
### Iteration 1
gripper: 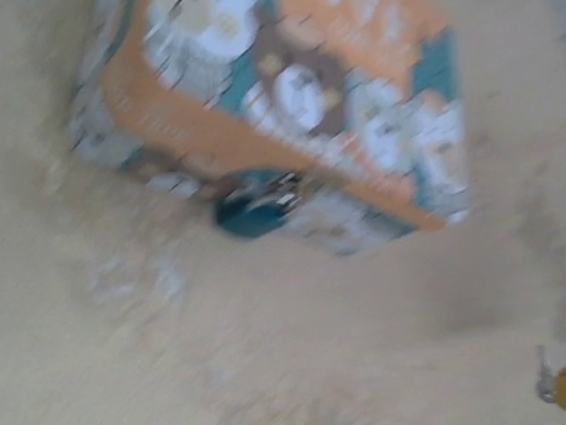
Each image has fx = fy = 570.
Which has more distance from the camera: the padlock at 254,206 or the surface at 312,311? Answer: the surface at 312,311

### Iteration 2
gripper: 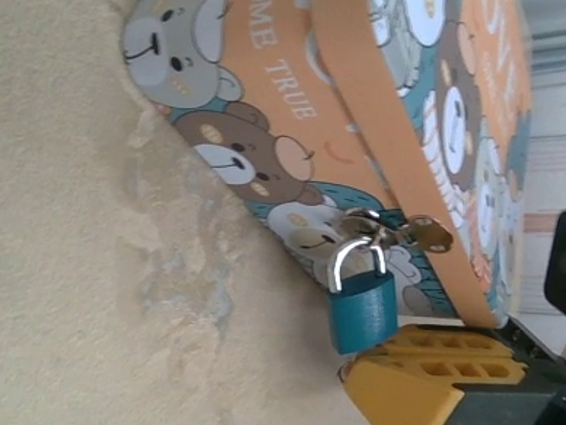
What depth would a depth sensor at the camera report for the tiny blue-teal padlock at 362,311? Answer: roughly 193 mm
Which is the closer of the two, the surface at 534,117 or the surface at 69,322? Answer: the surface at 69,322
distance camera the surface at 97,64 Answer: roughly 151 mm
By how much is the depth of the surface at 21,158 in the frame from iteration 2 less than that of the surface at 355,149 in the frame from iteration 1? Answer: 104 mm

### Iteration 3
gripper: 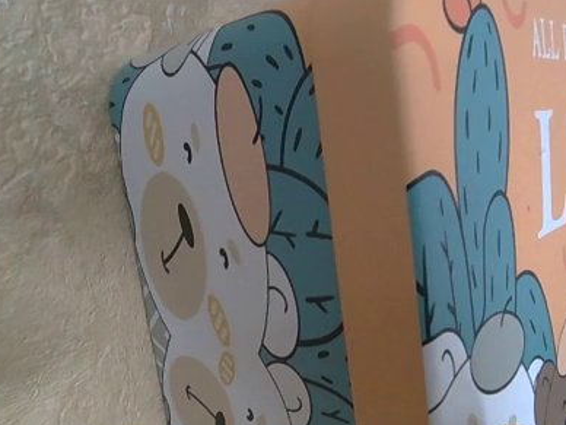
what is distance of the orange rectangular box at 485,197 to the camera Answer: roughly 90 mm
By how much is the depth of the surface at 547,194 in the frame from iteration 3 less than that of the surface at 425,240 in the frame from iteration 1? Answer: 266 mm

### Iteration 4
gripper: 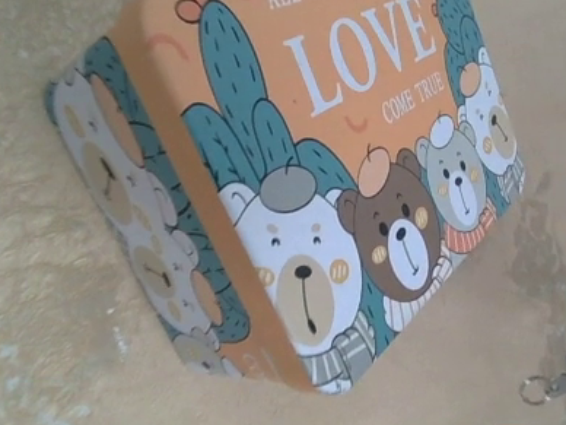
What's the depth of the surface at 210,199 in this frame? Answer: roughly 158 mm
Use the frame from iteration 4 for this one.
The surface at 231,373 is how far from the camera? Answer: roughly 201 mm
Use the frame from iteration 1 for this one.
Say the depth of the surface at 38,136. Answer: roughly 228 mm
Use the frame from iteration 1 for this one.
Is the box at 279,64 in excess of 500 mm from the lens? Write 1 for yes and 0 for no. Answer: 0
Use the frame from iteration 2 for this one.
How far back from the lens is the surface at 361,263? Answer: roughly 216 mm
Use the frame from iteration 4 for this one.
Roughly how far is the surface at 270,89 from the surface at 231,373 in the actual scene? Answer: roughly 98 mm
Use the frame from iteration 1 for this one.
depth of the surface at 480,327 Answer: roughly 391 mm
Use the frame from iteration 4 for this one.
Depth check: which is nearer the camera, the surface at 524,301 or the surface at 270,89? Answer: the surface at 270,89
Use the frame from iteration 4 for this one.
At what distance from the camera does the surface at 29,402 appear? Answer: roughly 182 mm
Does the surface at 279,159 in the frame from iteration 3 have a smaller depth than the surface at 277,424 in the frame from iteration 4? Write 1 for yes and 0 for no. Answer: 1
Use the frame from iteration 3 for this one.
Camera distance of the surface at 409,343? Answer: roughly 79 mm
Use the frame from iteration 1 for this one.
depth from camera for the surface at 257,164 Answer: roughly 231 mm
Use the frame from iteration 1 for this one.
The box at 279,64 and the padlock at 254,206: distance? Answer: roughly 63 mm
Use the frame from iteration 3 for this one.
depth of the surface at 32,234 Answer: roughly 111 mm
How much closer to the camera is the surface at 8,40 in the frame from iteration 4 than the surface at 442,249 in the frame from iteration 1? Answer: 193 mm
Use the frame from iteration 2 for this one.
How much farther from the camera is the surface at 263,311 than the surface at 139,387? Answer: roughly 52 mm
